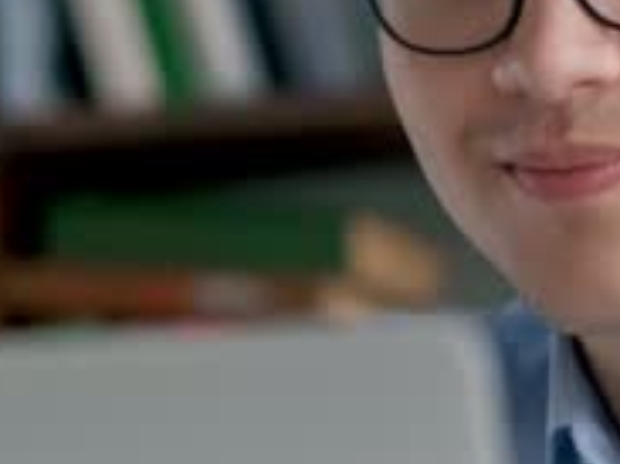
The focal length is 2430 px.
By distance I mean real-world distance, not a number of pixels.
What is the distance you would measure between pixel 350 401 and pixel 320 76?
5.08 ft

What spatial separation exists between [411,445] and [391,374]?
0.02m

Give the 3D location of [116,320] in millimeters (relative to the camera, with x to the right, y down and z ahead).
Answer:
(-175, 80, 2198)

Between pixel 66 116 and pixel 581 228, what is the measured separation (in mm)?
1006

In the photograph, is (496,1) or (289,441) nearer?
(289,441)

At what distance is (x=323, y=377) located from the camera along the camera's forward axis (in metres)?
0.62

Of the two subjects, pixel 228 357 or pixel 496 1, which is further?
pixel 496 1

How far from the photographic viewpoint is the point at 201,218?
2211mm

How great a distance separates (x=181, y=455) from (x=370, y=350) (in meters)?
0.06

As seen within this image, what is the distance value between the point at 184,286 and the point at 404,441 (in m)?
1.58

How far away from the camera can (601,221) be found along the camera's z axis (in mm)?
1214

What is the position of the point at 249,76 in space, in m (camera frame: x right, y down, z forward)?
(-0.05, -0.14, 2.17)

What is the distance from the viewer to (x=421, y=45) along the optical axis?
4.13 ft

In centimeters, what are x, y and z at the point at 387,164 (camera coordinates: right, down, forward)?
(8, -7, 243)

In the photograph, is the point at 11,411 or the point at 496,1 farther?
the point at 496,1

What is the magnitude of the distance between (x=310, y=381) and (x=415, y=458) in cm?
3

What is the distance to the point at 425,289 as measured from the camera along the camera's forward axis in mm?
2388

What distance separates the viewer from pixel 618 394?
52.5 inches

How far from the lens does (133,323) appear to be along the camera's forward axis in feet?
7.19

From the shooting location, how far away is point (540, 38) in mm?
1195

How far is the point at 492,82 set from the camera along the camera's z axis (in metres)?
1.22
